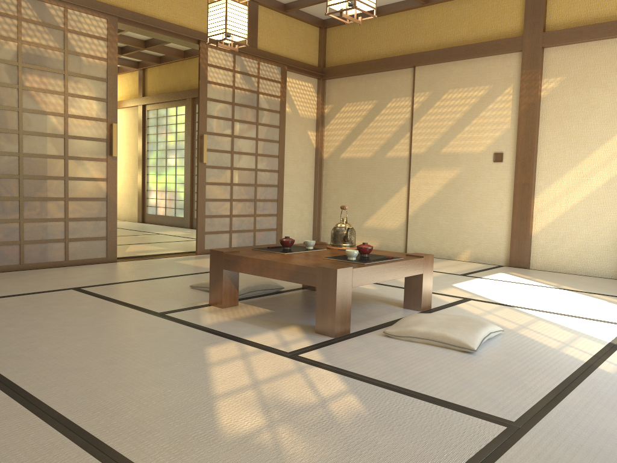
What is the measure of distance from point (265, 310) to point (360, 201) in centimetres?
392

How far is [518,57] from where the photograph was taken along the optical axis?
218 inches

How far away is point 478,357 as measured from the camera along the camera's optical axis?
244 cm

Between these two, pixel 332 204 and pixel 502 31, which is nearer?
pixel 502 31

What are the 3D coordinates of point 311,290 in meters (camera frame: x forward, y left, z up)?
(3.91, -0.02, -0.43)

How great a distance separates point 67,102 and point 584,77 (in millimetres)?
4768

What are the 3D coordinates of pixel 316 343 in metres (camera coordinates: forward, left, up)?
(2.57, -0.04, -0.54)

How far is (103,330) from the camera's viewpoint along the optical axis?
268 centimetres

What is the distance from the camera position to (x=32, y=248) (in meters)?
4.49

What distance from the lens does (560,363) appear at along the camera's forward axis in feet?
7.81

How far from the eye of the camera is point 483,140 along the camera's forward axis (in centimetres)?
581

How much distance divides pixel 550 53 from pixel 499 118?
2.54 feet

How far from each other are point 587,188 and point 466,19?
89.1 inches

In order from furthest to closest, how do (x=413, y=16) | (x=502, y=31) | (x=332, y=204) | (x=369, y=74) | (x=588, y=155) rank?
(x=332, y=204)
(x=369, y=74)
(x=413, y=16)
(x=502, y=31)
(x=588, y=155)

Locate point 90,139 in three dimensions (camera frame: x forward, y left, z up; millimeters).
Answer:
(4794, 1954, 824)

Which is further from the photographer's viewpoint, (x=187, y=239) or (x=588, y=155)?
(x=187, y=239)

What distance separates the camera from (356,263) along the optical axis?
2.94 m

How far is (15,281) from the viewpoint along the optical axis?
3.92 metres

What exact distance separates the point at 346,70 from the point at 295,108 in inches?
32.0

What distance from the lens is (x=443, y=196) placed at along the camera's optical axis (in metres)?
6.14

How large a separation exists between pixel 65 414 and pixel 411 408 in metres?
1.14

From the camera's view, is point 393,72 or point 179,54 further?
point 179,54

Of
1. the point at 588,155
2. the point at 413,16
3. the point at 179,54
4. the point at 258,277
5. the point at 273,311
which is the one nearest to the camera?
the point at 273,311
